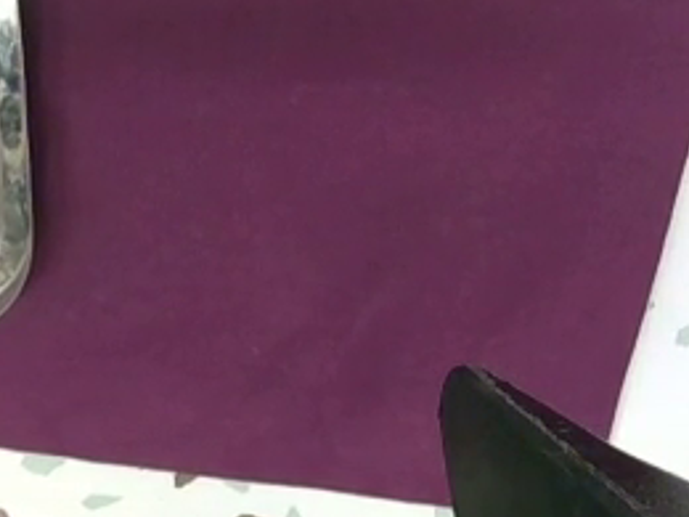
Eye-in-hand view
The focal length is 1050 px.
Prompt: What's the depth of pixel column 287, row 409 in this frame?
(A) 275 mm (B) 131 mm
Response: (A)

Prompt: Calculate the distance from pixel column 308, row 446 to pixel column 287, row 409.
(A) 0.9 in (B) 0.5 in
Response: (B)

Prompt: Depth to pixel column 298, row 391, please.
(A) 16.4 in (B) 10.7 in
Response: (B)

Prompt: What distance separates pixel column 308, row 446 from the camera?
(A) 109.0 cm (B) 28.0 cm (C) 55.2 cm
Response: (B)

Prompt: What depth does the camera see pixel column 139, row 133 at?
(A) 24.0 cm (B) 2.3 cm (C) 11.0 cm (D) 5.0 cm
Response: (A)

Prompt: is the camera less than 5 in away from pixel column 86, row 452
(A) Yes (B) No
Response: (B)

